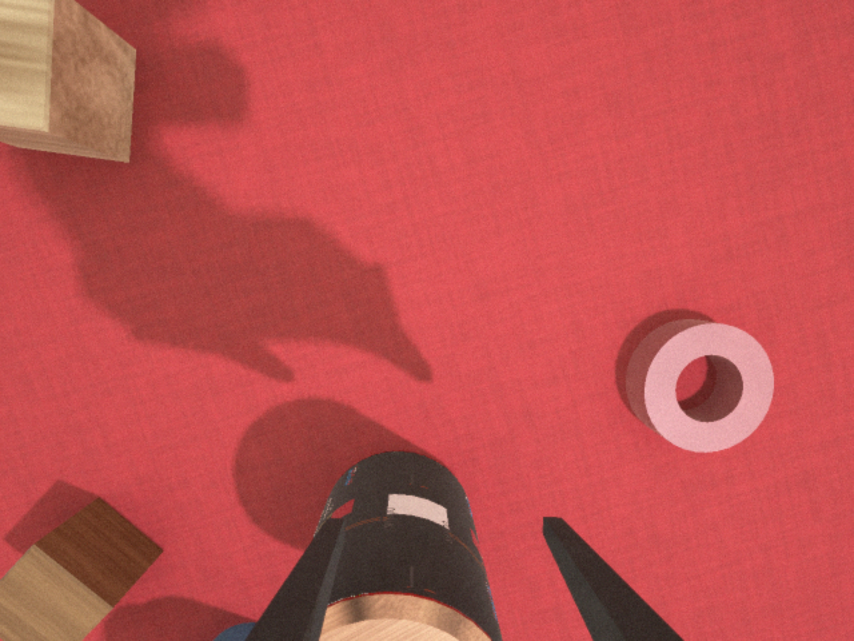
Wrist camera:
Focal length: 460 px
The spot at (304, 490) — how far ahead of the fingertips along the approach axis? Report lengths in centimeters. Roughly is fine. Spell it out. Nine centimetres
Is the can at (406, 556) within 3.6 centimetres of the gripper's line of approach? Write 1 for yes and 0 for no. 1
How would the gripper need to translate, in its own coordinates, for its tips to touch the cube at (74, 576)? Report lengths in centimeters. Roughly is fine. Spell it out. Fifteen centimetres to the left, five centimetres down, five centimetres forward
